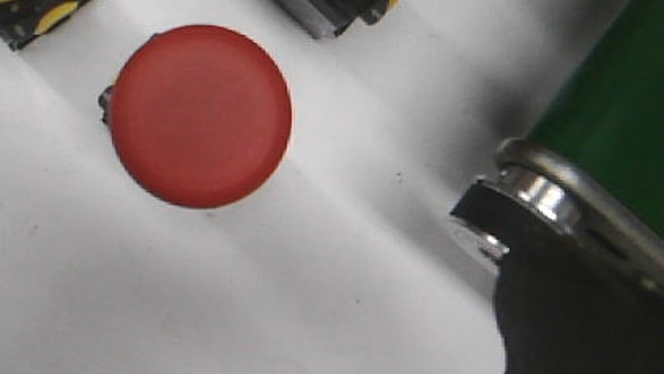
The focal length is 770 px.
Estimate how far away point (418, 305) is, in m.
0.239
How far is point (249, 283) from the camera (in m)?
0.232
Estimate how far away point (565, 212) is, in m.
0.171
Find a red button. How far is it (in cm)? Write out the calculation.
Pixel: (197, 101)
Opposite edges: (136, 52), (263, 179)
Size in pixels = √((263 − 136)² + (179 − 52)²) = 180 px
Physical size ≈ 3.7 cm
Distance = focal length × physical size / size in pixels = 770 × 3.7 / 180 = 15.8 cm
